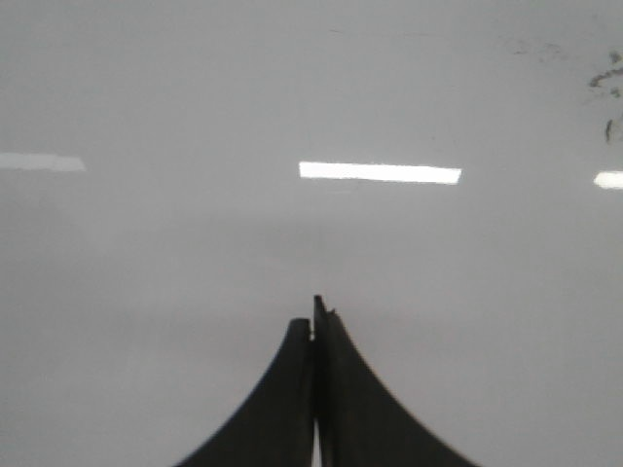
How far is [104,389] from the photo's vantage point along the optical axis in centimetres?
33.7

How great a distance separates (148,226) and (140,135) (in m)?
0.062

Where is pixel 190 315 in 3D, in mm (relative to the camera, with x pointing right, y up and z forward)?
(-81, -64, 328)

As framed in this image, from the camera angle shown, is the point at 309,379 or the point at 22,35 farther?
the point at 22,35

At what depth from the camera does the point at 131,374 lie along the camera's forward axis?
1.098ft

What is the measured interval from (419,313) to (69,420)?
255 millimetres

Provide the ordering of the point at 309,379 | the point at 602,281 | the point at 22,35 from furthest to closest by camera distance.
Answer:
the point at 22,35
the point at 602,281
the point at 309,379

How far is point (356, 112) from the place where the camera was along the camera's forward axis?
0.318m

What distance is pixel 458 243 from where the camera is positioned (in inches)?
12.45

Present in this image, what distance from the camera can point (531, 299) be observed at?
0.315 m

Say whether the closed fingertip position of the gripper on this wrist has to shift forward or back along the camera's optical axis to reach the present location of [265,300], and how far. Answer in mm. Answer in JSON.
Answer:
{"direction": "forward", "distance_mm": 208}

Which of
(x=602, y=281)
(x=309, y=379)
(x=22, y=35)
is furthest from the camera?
(x=22, y=35)

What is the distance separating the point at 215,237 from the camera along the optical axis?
32.5 centimetres

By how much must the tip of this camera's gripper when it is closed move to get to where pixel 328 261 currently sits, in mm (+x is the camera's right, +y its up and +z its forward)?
(11, 6, 204)

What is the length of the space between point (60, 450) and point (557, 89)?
1.375ft

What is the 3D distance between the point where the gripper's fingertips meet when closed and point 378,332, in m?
0.212

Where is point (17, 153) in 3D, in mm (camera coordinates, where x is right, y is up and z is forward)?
(-204, 48, 338)

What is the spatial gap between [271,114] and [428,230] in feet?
0.427

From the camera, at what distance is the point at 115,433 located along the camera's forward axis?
338 mm

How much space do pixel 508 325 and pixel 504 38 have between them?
0.187 metres

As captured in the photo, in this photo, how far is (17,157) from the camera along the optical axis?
13.31 inches

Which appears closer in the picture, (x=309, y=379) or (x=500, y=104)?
(x=309, y=379)

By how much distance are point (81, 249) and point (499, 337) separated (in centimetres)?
28.8

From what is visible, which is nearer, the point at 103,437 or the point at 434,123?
the point at 434,123

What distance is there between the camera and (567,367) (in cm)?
31.4

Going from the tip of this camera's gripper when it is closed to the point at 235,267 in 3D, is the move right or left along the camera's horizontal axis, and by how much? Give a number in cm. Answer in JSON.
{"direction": "left", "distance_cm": 5.3}

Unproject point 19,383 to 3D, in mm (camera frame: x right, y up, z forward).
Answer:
(-204, -114, 342)
